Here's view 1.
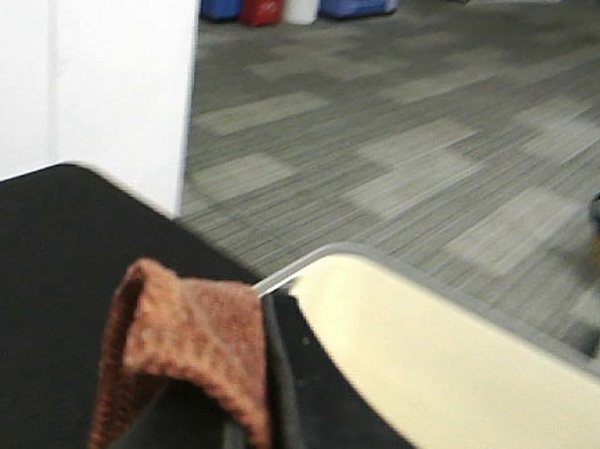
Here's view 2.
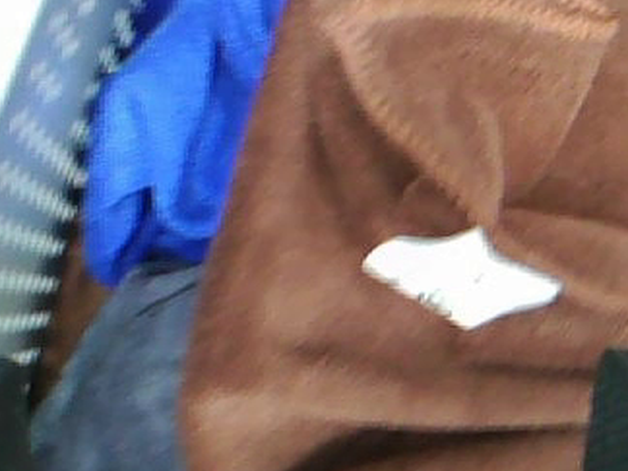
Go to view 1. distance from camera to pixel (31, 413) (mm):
708
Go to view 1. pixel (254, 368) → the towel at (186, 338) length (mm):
10
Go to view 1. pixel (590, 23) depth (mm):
7219
